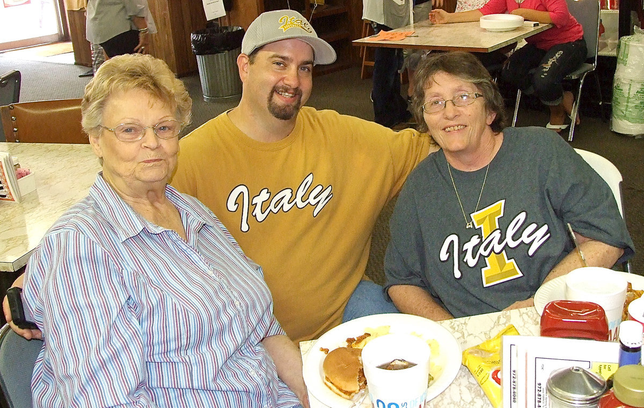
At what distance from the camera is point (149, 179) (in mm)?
1435

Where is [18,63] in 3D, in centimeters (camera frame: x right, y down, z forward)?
(-453, -210, 942)

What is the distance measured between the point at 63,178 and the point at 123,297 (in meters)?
1.20

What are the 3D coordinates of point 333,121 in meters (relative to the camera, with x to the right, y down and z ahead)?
(0.03, -0.26, 2.00)

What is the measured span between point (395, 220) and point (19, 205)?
1.23 m

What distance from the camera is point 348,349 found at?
119 centimetres

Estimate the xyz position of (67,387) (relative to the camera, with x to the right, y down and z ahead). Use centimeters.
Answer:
(-48, 34, 118)

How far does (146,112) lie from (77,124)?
151 cm

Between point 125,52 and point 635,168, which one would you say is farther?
point 125,52

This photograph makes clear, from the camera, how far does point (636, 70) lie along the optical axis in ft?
14.1

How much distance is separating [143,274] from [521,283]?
3.12 feet

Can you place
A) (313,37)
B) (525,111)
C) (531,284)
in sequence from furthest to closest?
(525,111) → (313,37) → (531,284)

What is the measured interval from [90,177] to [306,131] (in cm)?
85

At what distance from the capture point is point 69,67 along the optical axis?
8961mm

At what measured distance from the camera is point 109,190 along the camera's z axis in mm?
1396

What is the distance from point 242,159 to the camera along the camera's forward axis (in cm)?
186

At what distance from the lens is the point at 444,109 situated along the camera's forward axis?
68.1 inches

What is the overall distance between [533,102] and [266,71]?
3939 mm

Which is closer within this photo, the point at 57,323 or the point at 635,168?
the point at 57,323

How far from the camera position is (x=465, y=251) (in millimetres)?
1663

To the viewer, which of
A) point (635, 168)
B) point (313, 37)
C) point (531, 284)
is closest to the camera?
point (531, 284)

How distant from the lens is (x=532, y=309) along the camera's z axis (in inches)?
52.2

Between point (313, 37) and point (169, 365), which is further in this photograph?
point (313, 37)
